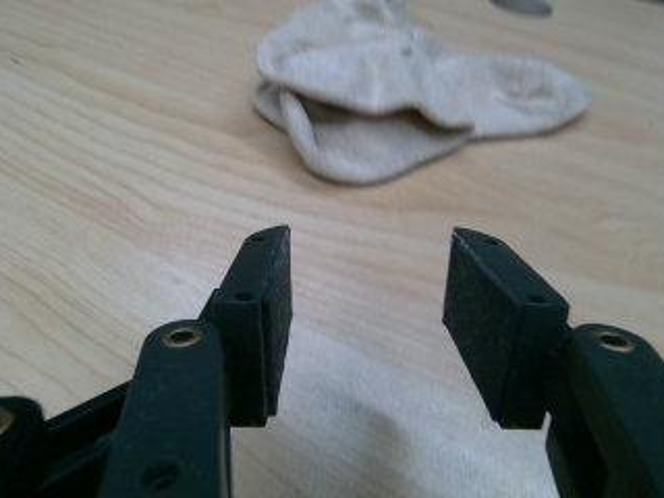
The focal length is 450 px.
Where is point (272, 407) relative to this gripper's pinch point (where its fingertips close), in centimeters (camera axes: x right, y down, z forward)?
(-1.9, 2.1, -3.4)

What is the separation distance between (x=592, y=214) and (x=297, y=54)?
143 millimetres

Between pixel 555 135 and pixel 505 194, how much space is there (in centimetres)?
6.1

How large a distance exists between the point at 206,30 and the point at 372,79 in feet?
0.43

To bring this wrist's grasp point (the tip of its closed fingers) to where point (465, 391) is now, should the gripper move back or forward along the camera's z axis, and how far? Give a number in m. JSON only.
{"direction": "forward", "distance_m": 0.020}

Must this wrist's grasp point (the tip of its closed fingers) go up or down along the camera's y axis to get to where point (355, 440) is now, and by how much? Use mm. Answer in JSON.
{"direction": "down", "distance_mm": 45}

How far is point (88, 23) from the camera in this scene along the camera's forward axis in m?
0.26

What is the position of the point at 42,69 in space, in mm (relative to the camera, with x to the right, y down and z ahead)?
(-144, -89, 223)

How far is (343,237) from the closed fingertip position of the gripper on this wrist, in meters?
0.06

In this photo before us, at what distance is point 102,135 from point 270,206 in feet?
0.27

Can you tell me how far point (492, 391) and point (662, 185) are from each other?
190mm

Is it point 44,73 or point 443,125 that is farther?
point 44,73

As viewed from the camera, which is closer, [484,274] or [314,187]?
[484,274]

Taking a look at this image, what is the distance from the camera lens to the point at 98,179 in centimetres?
17.6

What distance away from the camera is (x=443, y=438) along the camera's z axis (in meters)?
0.12

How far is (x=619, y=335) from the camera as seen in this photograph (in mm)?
69

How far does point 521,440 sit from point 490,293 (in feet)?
0.22

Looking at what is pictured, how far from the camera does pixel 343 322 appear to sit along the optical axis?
0.473 ft

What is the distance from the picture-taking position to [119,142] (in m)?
0.19

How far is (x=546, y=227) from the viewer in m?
0.18

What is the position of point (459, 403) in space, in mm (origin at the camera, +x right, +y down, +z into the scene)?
(37, 45, 130)

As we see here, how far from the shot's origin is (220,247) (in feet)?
0.52

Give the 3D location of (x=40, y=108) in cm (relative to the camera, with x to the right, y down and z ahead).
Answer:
(-13.1, -6.3, 20.2)

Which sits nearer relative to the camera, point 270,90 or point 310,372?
point 310,372

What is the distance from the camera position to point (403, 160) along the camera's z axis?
0.644 feet

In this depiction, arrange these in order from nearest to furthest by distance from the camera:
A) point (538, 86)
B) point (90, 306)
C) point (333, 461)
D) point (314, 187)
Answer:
point (333, 461)
point (90, 306)
point (314, 187)
point (538, 86)

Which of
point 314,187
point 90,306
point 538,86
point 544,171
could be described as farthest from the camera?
point 538,86
